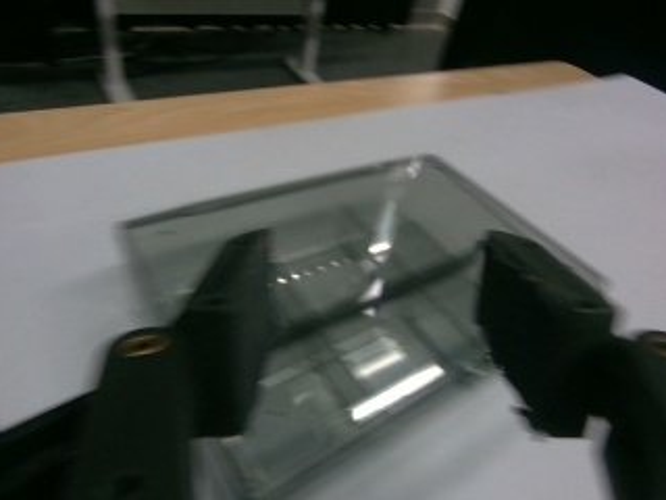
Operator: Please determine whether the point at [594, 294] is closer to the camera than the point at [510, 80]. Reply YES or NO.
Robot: YES
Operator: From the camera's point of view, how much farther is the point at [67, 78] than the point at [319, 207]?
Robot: My estimate is 1.348 m.
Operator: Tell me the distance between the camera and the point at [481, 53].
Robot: 1.419 m, roughly.
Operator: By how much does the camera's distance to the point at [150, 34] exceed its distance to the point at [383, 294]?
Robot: Depth difference is 1.616 m.
